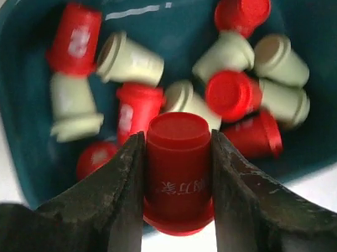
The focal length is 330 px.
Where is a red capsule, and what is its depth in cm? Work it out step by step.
Location: (178, 165)
Edges: (178, 112), (178, 235)
Size in the image = 235 - 112 = 123 px
Real size ≈ 5.0 cm
Distance = focal length × real size / size in the image = 330 × 5.0 / 123 = 13.4 cm
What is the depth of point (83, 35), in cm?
21.6
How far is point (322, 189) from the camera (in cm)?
30.2
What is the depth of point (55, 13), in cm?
22.4
